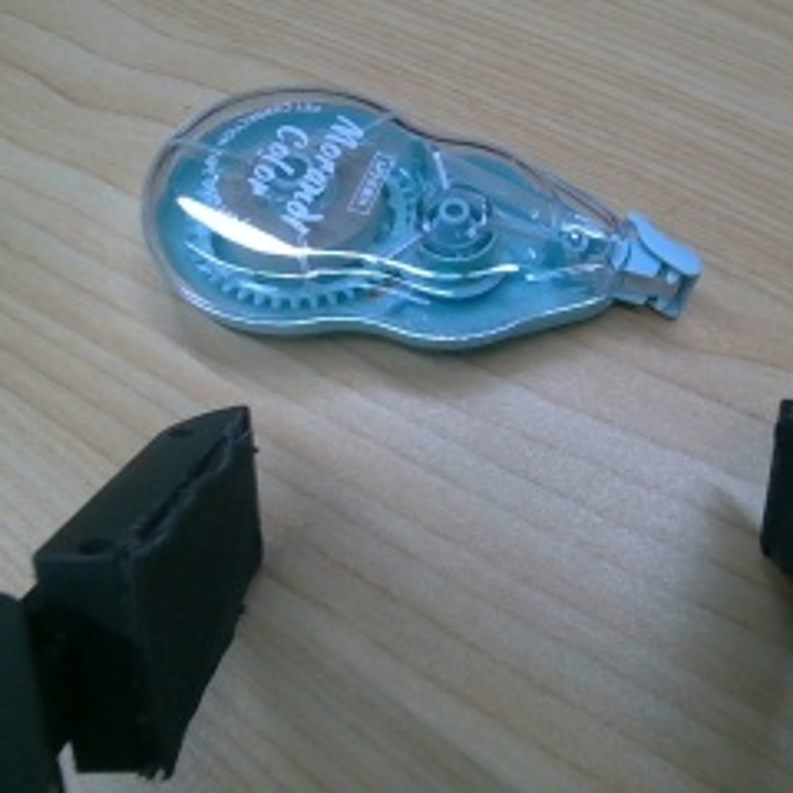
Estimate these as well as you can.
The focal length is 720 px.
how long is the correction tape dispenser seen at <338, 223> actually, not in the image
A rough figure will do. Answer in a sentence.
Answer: The real-world length of the correction tape dispenser seen at <338, 223> comes to approximately 4 inches.
